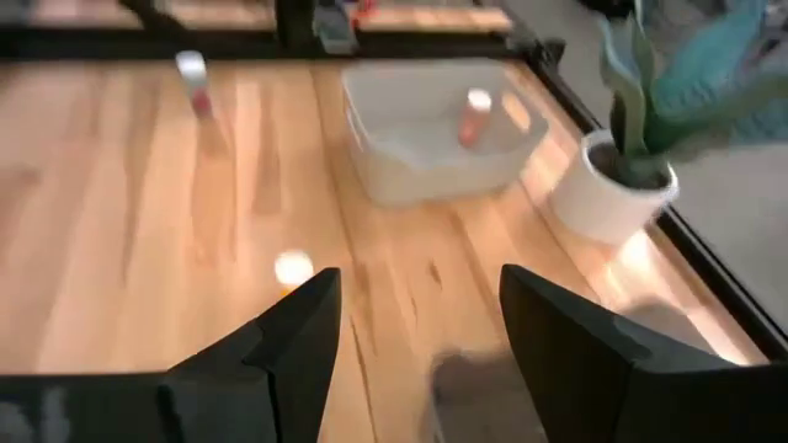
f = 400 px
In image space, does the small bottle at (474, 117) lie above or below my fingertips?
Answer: above
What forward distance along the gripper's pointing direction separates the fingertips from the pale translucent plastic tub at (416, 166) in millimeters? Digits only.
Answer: 270
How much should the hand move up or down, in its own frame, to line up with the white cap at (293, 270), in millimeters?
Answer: 79 down
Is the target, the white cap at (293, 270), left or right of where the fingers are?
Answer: left
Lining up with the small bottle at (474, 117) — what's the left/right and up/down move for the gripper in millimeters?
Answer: 84 right, 4 up
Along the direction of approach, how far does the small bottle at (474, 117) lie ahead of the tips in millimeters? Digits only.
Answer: 373
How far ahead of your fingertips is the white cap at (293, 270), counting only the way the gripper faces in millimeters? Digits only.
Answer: 159
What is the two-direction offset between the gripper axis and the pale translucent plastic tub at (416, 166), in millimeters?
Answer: 13 right, 30 down
